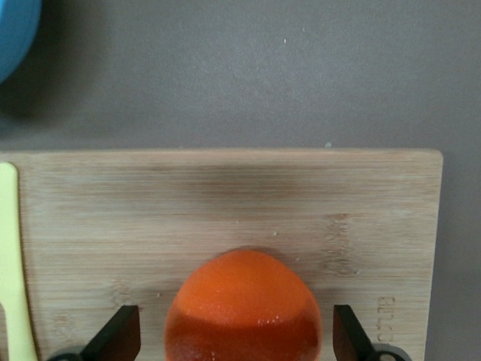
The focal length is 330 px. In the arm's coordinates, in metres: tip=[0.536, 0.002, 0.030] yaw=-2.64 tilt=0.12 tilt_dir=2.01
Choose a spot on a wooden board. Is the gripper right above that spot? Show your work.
Wooden board: pixel (239, 210)
Where the gripper would land: (237, 312)
Error right in the picture ~ 0.002 m
Error up in the picture ~ 0.047 m
Picture right, in the arm's axes = (cos(yaw), sin(yaw)) = (cos(-2.64), sin(-2.64)) = (-0.877, -0.481)
Picture up, in the arm's axes = (-sin(yaw), cos(yaw)) = (0.481, -0.877)
Move = error right * picture right + error up * picture up = 0.002 * (-0.877, -0.481) + 0.047 * (0.481, -0.877) = (0.021, -0.042) m
Target = tip + move = (0.536, 0.002) + (0.021, -0.042) = (0.557, -0.040) m
Length of the move = sqrt(0.021**2 + (-0.042)**2) = 0.047 m
Lined up (within 0.02 m)? 0.047 >= 0.02, so no
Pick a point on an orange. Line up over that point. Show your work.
Orange: pixel (243, 320)
Where the gripper would land: (237, 312)
Error right in the picture ~ 0.005 m
Error up in the picture ~ 0.013 m (as if seen from straight overhead; perspective puts the point's pixel below the landing spot)
Picture right, in the arm's axes = (cos(yaw), sin(yaw)) = (cos(-2.64), sin(-2.64)) = (-0.877, -0.481)
Picture up, in the arm's axes = (-sin(yaw), cos(yaw)) = (0.481, -0.877)
Move = error right * picture right + error up * picture up = 0.005 * (-0.877, -0.481) + 0.013 * (0.481, -0.877) = (0.002, -0.014) m
Target = tip + move = (0.536, 0.002) + (0.002, -0.014) = (0.538, -0.012) m
Length of the move = sqrt(0.002**2 + (-0.014)**2) = 0.014 m
Lined up before moving (within 0.02 m)? 0.014 < 0.02, so yes
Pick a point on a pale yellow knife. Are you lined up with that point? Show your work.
Pale yellow knife: pixel (7, 261)
Where the gripper would land: (237, 312)
Error right in the picture ~ -0.126 m
Error up in the picture ~ 0.021 m
Picture right, in the arm's axes = (cos(yaw), sin(yaw)) = (cos(-2.64), sin(-2.64)) = (-0.877, -0.481)
Picture up, in the arm's axes = (-sin(yaw), cos(yaw)) = (0.481, -0.877)
Move = error right * picture right + error up * picture up = -0.126 * (-0.877, -0.481) + 0.021 * (0.481, -0.877) = (0.121, 0.042) m
Target = tip + move = (0.536, 0.002) + (0.121, 0.042) = (0.657, 0.044) m
Length of the move = sqrt(0.121**2 + 0.042**2) = 0.128 m
Lined up (within 0.02 m)? 0.128 >= 0.02, so no
